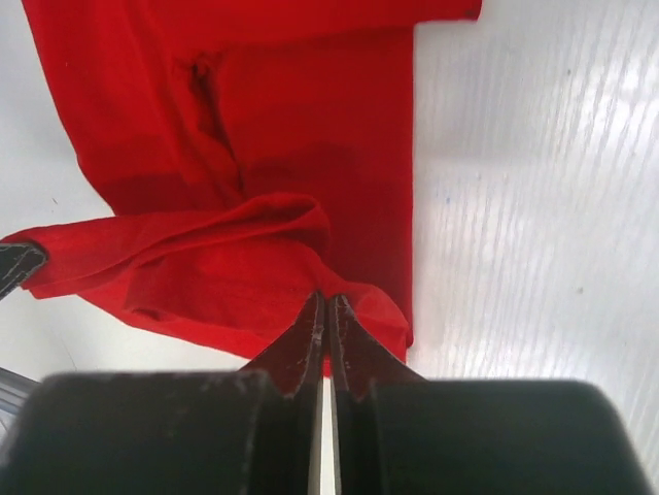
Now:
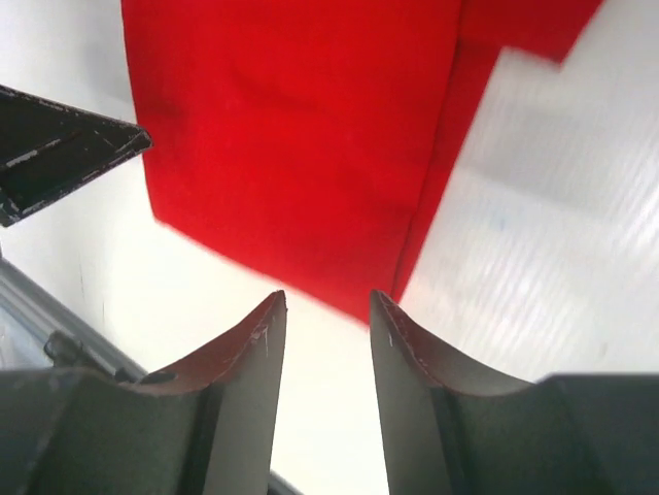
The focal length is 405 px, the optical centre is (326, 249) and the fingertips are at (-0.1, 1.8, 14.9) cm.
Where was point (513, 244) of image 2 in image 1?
[465, 212]
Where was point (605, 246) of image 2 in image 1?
[551, 190]
